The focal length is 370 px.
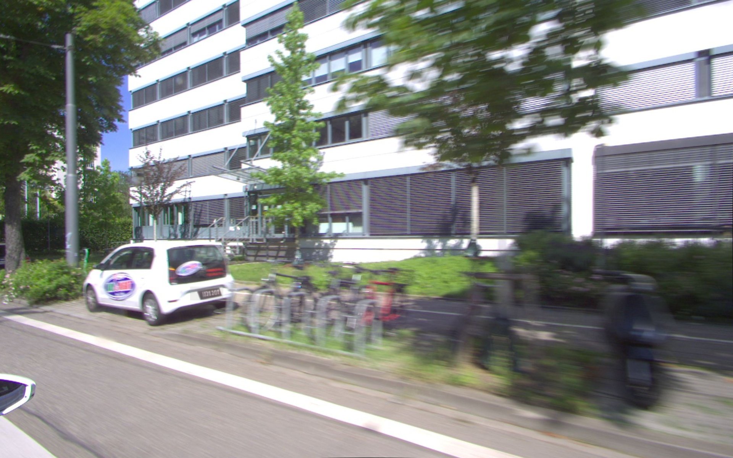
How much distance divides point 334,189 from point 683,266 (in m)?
14.1

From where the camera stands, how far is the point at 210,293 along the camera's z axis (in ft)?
23.9

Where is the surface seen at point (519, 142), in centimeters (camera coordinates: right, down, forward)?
(173, -102, 426)

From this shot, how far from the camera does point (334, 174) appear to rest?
52.2 feet

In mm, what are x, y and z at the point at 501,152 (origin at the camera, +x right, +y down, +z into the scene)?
(1489, -892, 4160)

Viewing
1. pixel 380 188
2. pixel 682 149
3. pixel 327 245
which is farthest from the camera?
pixel 327 245

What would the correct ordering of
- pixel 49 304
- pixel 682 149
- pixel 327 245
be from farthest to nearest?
pixel 327 245 > pixel 682 149 > pixel 49 304

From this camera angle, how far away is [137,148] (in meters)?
31.3

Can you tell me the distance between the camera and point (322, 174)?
1538cm

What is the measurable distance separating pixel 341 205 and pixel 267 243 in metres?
4.35

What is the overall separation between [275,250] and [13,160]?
11.1 metres

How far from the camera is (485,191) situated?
1480 cm

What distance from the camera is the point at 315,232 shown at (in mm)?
18922

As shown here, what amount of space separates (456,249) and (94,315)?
11.9 meters

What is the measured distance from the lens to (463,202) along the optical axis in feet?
50.2

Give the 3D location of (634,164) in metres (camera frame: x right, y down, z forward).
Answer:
(9.49, -2.45, 13.30)

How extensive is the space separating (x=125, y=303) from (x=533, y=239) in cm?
922

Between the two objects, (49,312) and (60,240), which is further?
(60,240)

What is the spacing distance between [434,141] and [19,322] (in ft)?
26.5

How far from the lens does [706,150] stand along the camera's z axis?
12259 mm

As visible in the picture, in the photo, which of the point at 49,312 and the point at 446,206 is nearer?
the point at 49,312

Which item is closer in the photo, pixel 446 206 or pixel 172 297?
pixel 172 297

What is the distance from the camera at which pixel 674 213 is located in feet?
44.7
